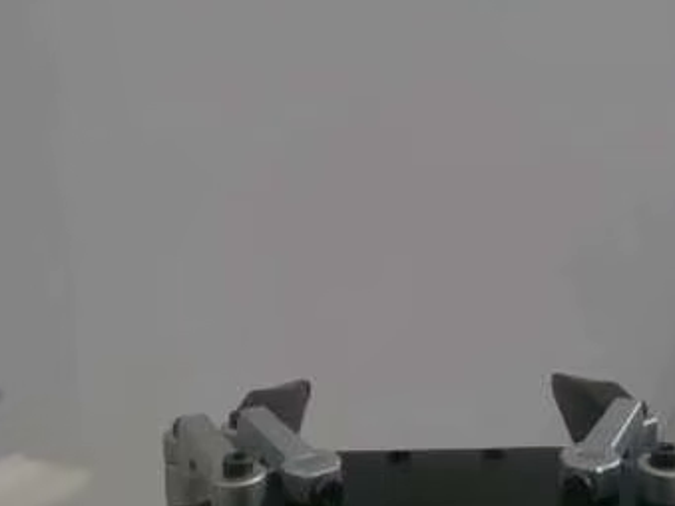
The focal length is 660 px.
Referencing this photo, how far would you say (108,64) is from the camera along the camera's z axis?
23.50 inches

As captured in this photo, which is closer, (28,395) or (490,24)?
(28,395)

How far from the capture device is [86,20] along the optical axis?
1.975 feet

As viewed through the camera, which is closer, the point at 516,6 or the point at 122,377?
the point at 122,377

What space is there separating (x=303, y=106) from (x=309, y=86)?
2.0 centimetres

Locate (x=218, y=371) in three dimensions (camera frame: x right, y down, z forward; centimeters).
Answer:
(-9.7, 9.8, 56.2)

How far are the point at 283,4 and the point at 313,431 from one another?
38.3 centimetres

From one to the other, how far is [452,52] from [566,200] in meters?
0.18

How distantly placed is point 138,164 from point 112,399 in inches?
7.76

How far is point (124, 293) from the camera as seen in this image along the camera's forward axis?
0.57m

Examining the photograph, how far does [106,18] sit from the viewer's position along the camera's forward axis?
23.72 inches

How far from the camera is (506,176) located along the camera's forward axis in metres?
0.60

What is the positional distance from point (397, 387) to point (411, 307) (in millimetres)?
70

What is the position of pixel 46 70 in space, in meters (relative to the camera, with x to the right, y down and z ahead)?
(-0.247, -0.156, 0.594)

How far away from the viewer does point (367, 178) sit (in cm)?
59.1

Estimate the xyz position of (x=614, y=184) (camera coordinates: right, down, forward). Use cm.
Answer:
(26.5, -6.6, 60.0)

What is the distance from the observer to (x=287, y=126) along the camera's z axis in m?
0.59

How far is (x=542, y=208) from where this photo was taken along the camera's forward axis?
59.3cm

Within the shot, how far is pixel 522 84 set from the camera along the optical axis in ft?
2.01

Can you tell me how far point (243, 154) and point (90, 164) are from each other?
128mm
